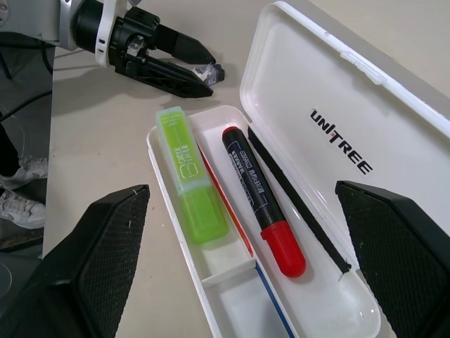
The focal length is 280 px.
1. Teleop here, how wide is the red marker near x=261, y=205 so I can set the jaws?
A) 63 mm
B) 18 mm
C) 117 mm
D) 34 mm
B
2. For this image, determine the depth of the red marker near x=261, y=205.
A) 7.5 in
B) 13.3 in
A
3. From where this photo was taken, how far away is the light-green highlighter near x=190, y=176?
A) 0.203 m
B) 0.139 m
A
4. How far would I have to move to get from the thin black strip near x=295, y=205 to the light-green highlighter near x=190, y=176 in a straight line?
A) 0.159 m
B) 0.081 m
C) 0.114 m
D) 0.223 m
B
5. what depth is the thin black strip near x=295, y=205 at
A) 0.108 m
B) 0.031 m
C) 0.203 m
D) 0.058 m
C
